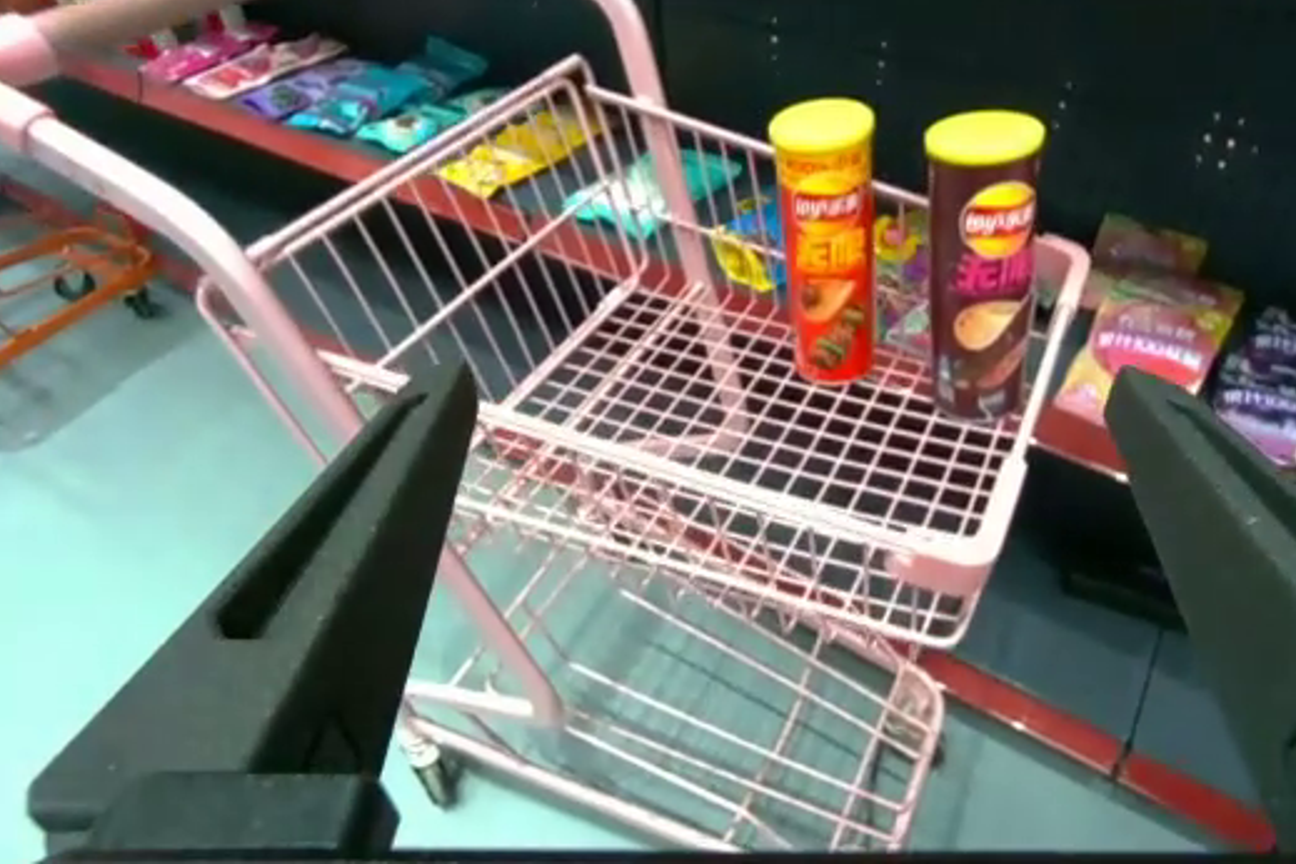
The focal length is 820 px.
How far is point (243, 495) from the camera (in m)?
1.416
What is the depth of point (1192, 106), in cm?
80.9
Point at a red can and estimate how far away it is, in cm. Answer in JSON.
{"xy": [830, 240], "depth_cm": 57.0}
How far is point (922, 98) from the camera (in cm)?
94.8
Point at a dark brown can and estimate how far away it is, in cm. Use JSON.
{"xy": [982, 250], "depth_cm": 50.9}
